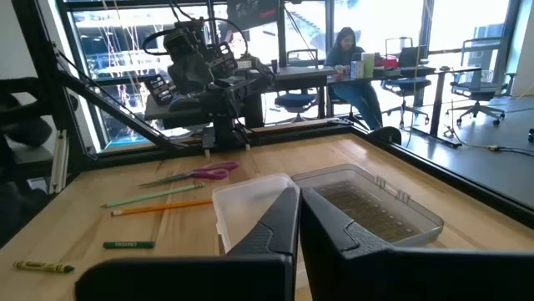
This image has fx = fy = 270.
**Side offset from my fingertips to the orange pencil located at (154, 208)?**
Left by 21.4 centimetres.

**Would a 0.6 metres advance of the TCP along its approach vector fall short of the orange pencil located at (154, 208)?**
No.

